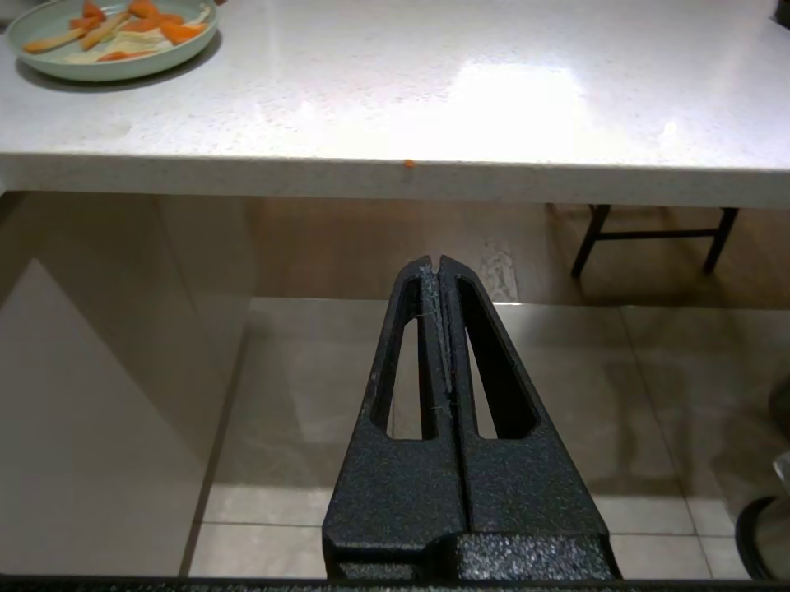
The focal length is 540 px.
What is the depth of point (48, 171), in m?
0.445
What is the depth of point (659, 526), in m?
1.105
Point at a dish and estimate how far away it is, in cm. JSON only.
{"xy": [80, 39], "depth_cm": 56.4}
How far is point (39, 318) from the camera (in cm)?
54.3
